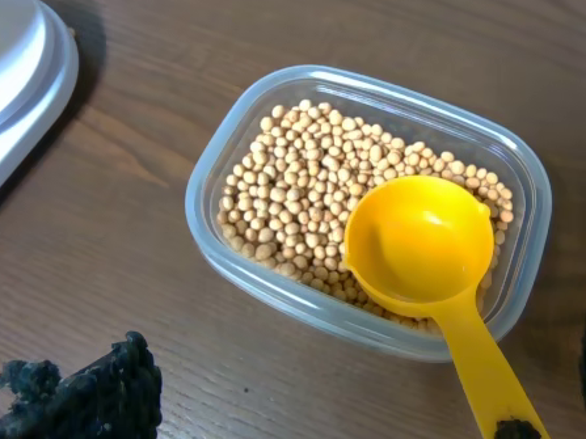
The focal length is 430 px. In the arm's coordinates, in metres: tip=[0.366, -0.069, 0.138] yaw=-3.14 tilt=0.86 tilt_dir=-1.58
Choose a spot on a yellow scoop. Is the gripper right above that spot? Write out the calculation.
Yellow scoop: at (420, 240)
Where the gripper would land: (351, 392)
Error right in the image: about 0.034 m
Error up in the image: about 0.070 m
Image right, in the arm's axes = (cos(yaw), sin(yaw)) = (cos(-3.14), sin(-3.14)) = (-1.000, -0.002)
Image up, in the arm's axes = (-sin(yaw), cos(yaw)) = (0.002, -1.000)
Move = error right * image right + error up * image up = 0.034 * (-1.000, -0.002) + 0.070 * (0.002, -1.000) = (-0.034, -0.070) m
New position = tip + move = (0.366, -0.069) + (-0.034, -0.070) = (0.332, -0.139) m
Length of the move = sqrt((-0.034)^2 + (-0.070)^2) = 0.078 m
Lined up (within 0.02 m)? 0.078 >= 0.02, so no
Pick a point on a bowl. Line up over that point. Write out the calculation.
Bowl: at (420, 118)
Where the gripper would land: (351, 392)
Error right in the image: about 0.034 m
Error up in the image: about 0.129 m
Image right, in the arm's axes = (cos(yaw), sin(yaw)) = (cos(-3.14), sin(-3.14)) = (-1.000, -0.002)
Image up, in the arm's axes = (-sin(yaw), cos(yaw)) = (0.002, -1.000)
Move = error right * image right + error up * image up = 0.034 * (-1.000, -0.002) + 0.129 * (0.002, -1.000) = (-0.034, -0.129) m
New position = tip + move = (0.366, -0.069) + (-0.034, -0.129) = (0.332, -0.198) m
Length of the move = sqrt((-0.034)^2 + (-0.129)^2) = 0.133 m
Lined up to begin with (within 0.02 m)? 0.133 >= 0.02, so no
